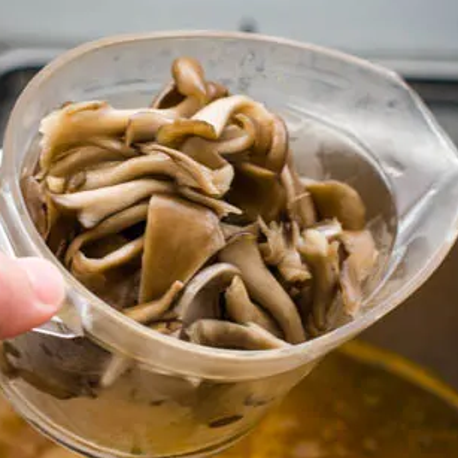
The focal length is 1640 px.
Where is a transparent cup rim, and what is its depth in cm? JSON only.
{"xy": [175, 348], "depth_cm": 37.7}
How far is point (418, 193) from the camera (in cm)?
46.4
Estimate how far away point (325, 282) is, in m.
0.41
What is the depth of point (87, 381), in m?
0.40
